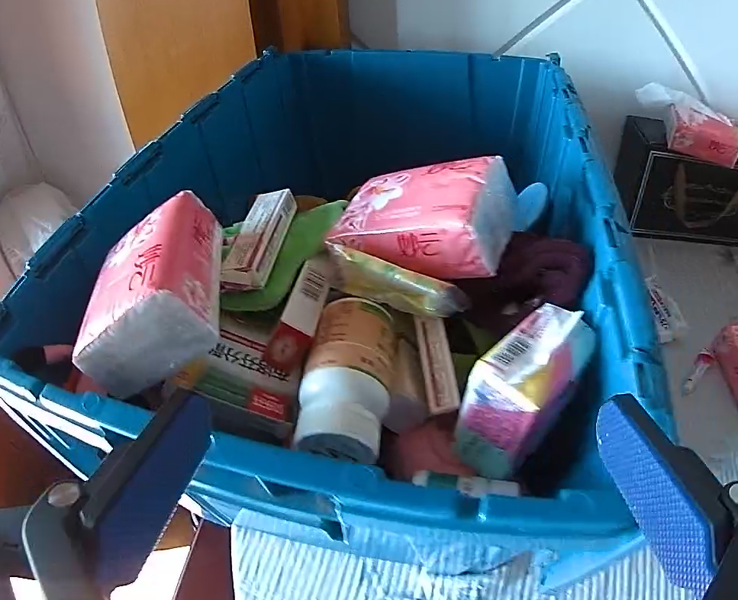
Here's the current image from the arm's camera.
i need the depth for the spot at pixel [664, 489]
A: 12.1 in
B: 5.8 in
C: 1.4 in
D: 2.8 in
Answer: D
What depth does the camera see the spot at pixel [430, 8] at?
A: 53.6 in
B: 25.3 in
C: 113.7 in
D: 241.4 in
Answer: B
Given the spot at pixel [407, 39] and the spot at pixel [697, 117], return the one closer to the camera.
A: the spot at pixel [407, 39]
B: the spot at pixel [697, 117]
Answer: B
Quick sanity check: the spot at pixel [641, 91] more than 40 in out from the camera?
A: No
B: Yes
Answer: A
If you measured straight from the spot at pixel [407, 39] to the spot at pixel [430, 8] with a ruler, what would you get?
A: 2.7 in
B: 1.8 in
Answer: A
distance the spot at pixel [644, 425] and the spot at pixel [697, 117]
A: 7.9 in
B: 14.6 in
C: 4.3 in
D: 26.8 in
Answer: D
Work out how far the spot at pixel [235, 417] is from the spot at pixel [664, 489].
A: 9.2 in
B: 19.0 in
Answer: A
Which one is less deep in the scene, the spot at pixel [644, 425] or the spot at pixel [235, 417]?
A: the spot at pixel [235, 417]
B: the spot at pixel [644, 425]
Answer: B
